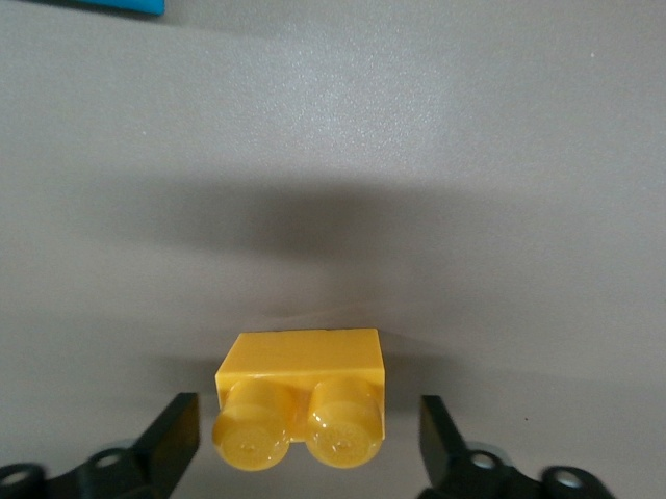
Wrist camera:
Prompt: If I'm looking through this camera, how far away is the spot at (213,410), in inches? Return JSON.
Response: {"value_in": 7.6}

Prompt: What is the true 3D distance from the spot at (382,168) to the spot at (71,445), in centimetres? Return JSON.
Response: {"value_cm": 20.2}

